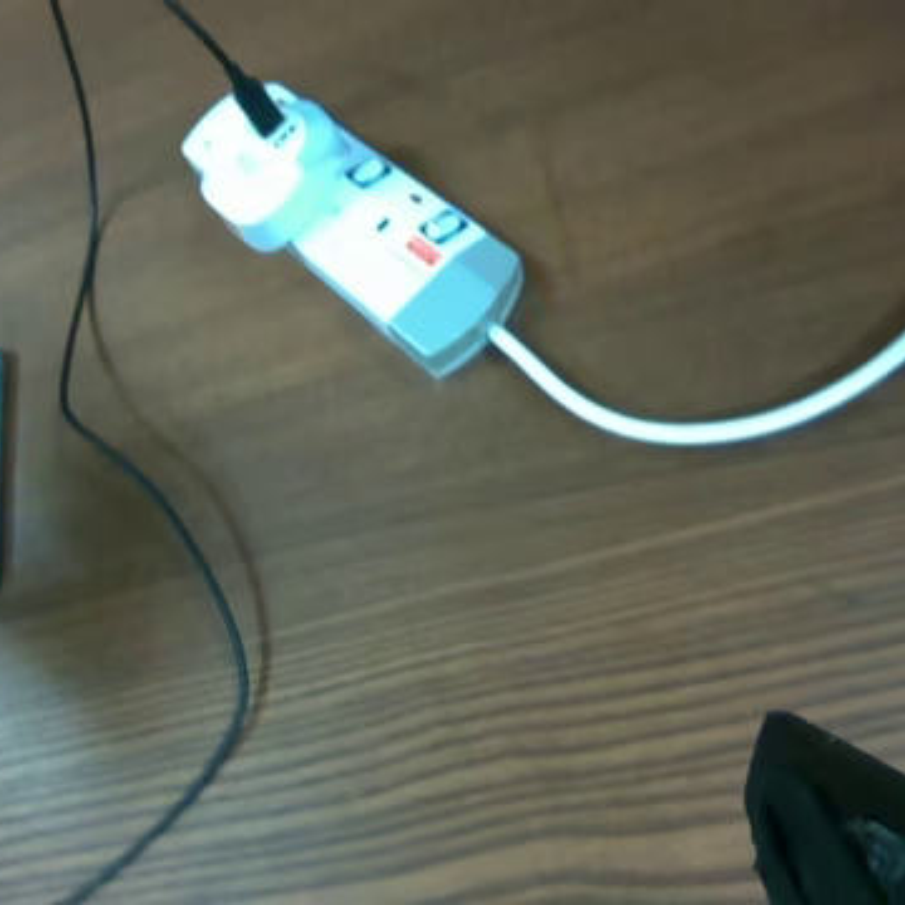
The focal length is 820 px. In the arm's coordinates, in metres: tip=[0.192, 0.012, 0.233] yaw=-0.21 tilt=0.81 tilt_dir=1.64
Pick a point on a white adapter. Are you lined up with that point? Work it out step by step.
White adapter: pixel (310, 197)
Going straight down, the gripper lands at: (536, 744)
Gap right in the picture ~ -0.087 m
Gap up in the picture ~ 0.245 m
Picture right, in the arm's axes = (cos(yaw), sin(yaw)) = (cos(-0.21), sin(-0.21)) = (0.978, -0.208)
Picture up, in the arm's axes = (-sin(yaw), cos(yaw)) = (0.208, 0.978)
Move = gap right * picture right + gap up * picture up = -0.087 * (0.978, -0.208) + 0.245 * (0.208, 0.978) = (-0.034, 0.258) m
Target = tip + move = (0.192, 0.012) + (-0.034, 0.258) = (0.158, 0.270) m
Distance to move = sqrt((-0.034)**2 + 0.258**2) = 0.260 m
Lined up (within 0.02 m)? 0.260 >= 0.02, so no
